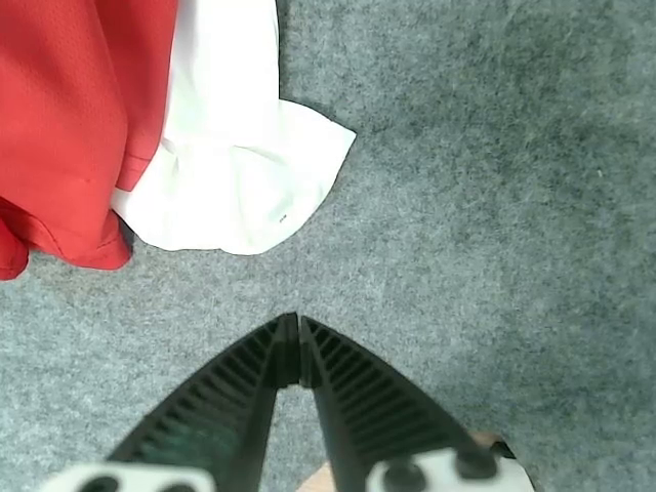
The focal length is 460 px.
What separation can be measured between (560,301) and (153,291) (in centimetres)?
20.3

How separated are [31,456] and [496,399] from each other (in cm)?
26.1

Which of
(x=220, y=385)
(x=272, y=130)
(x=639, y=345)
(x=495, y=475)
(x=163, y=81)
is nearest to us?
(x=495, y=475)

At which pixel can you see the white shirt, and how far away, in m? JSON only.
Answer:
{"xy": [237, 174], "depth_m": 0.201}

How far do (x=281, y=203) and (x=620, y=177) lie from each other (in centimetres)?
15.5

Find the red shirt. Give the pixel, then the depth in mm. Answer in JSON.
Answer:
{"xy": [72, 123], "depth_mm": 154}

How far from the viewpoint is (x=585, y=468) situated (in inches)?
9.62

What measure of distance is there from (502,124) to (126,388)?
233 mm

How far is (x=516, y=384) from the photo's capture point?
0.237m

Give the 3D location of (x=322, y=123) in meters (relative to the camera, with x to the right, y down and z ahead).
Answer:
(-0.002, -0.055, 0.206)

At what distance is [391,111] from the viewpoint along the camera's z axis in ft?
0.688

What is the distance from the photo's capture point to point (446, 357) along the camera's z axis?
0.771 feet

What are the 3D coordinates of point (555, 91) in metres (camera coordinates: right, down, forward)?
(0.101, -0.068, 0.205)

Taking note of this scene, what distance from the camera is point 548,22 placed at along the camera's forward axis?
199 mm

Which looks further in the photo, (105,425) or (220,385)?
(105,425)

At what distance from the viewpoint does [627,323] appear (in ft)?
0.745

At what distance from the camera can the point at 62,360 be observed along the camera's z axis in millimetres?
249

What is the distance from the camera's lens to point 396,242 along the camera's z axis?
0.732 feet

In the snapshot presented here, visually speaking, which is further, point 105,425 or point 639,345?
point 105,425
